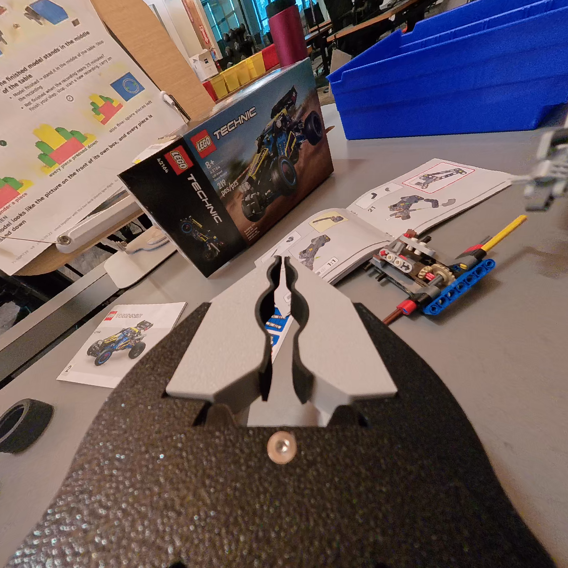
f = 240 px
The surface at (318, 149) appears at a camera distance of 33.7 centimetres.
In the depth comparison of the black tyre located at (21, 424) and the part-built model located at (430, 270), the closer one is the part-built model.
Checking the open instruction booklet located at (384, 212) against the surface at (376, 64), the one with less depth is the open instruction booklet located at (384, 212).
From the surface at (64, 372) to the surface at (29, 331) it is 19.7 centimetres.
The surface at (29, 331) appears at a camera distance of 38.6 centimetres.
